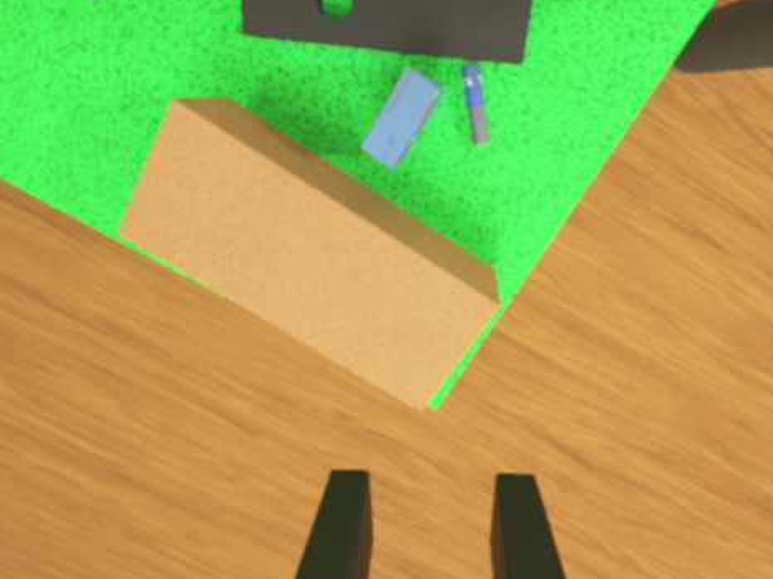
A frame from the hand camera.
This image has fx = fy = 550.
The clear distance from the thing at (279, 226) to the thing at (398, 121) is 1.2 in.
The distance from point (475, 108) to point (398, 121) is 2.8 in.
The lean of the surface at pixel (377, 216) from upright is 0 deg.
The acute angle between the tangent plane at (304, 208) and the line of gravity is 90 deg.
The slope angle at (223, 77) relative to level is 0 deg.
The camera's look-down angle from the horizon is 69 deg.
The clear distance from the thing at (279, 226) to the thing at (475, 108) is 2.3 in.
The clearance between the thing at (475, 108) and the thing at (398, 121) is 0.4 in.
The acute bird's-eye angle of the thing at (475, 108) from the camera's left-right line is 78 deg.
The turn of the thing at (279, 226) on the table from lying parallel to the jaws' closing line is 32 deg.
